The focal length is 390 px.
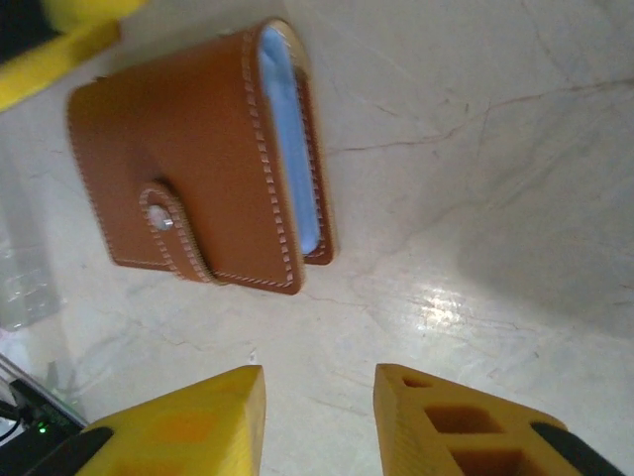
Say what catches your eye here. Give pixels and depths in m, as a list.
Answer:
- table (475, 198): 0.100 m
- wallet (188, 170): 0.123 m

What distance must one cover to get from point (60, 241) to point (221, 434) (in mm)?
238

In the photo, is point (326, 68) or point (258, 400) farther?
point (326, 68)

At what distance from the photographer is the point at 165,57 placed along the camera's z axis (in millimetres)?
126

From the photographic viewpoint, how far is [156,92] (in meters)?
0.121

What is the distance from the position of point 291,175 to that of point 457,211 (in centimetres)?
4.7

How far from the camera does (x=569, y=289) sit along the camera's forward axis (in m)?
0.095

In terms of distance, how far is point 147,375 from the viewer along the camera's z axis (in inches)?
9.62

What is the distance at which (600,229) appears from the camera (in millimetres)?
87

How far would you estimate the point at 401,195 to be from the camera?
0.362ft

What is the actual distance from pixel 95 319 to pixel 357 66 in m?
0.243

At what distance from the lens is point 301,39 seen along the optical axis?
0.363 ft

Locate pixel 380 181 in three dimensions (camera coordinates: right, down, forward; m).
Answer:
(0.020, -0.017, 0.112)

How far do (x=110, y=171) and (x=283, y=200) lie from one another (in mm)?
81

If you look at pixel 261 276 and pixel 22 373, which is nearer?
pixel 261 276

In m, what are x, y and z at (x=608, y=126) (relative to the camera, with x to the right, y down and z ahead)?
(0.062, -0.023, 0.080)

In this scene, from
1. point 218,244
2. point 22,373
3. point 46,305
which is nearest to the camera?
point 218,244

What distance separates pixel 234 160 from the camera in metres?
0.111
